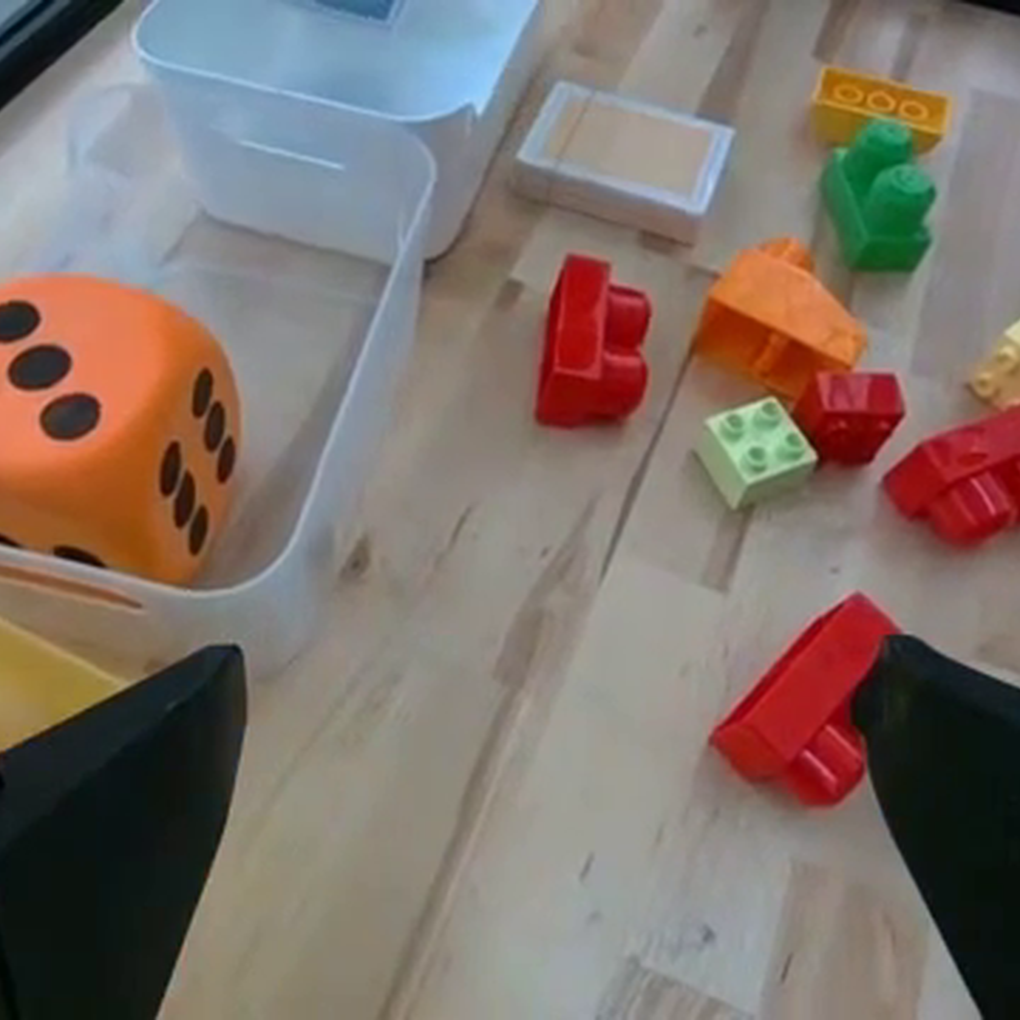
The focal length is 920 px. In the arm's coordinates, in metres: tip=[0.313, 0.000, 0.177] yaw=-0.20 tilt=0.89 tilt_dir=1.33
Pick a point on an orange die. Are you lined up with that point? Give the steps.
Orange die: at (66, 420)
Going straight down, the gripper lands at: (475, 913)
Offset right in the picture ≈ -0.117 m
Offset up in the picture ≈ 0.116 m
Picture right, in the arm's axes = (cos(yaw), sin(yaw)) = (cos(-0.20), sin(-0.20)) = (0.980, -0.199)
Picture up, in the arm's axes = (-sin(yaw), cos(yaw)) = (0.199, 0.980)
Move = offset right × picture right + offset up × picture up = -0.117 × (0.980, -0.199) + 0.116 × (0.199, 0.980) = (-0.092, 0.137) m
New position = tip + move = (0.313, 0.000) + (-0.092, 0.137) = (0.221, 0.137) m
Length of the move = √((-0.092)² + 0.137²) = 0.165 m
Lined up (within 0.02 m)? 0.165 ≥ 0.02, so no
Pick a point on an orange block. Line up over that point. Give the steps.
Orange block: at (783, 335)
Going straight down, the gripper lands at: (475, 913)
Offset right in the picture ≈ 0.121 m
Offset up in the picture ≈ 0.206 m
Picture right, in the arm's axes = (cos(yaw), sin(yaw)) = (cos(-0.20), sin(-0.20)) = (0.980, -0.199)
Picture up, in the arm's axes = (-sin(yaw), cos(yaw)) = (0.199, 0.980)
Move = offset right × picture right + offset up × picture up = 0.121 × (0.980, -0.199) + 0.206 × (0.199, 0.980) = (0.160, 0.178) m
New position = tip + move = (0.313, 0.000) + (0.160, 0.178) = (0.473, 0.178) m
Length of the move = √(0.160² + 0.178²) = 0.239 m
Lined up before the move (within 0.02 m)? 0.239 ≥ 0.02, so no
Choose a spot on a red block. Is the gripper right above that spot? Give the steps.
Red block: at (593, 369)
Going straight down, the gripper lands at: (475, 913)
Offset right in the picture ≈ 0.044 m
Offset up in the picture ≈ 0.184 m
Picture right, in the arm's axes = (cos(yaw), sin(yaw)) = (cos(-0.20), sin(-0.20)) = (0.980, -0.199)
Picture up, in the arm's axes = (-sin(yaw), cos(yaw)) = (0.199, 0.980)
Move = offset right × picture right + offset up × picture up = 0.044 × (0.980, -0.199) + 0.184 × (0.199, 0.980) = (0.080, 0.172) m
New position = tip + move = (0.313, 0.000) + (0.080, 0.172) = (0.393, 0.172) m
Length of the move = √(0.080² + 0.172²) = 0.190 m
Lined up (within 0.02 m)? 0.190 ≥ 0.02, so no
